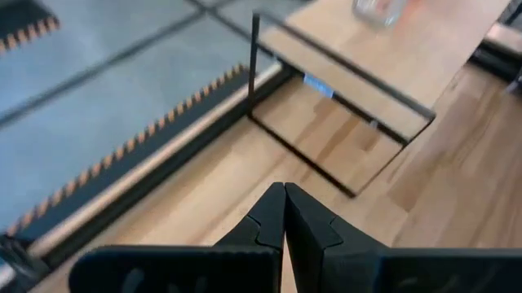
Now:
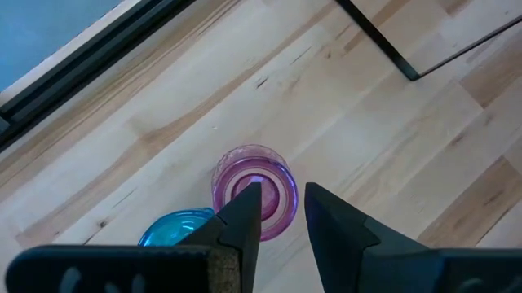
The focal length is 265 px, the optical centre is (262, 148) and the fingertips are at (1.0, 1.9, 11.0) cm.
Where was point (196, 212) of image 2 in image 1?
out of view
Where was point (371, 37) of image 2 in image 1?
[318, 172]
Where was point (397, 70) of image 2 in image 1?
[340, 193]
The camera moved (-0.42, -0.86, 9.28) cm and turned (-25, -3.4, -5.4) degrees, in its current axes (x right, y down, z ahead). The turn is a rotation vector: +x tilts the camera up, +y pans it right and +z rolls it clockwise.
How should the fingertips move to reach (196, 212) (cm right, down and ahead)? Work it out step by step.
In image 1: out of view, so can't triangulate
Depth ≈ 17.3 cm
Right of the camera = (x - centre x) · depth / focal length = (196 - 262) · 17.3 / 265 = -4.3 cm
Down from the camera = (y - centre y) · depth / focal length = (212 - 148) · 17.3 / 265 = 4.2 cm
Offset = (right, down, depth) - fingertips = (-4.3, 4.2, 17.3) - (1.0, 1.9, 11.0) = (-5.3, 2.3, 6.3) cm
Would the fingertips close on that exact spot? no
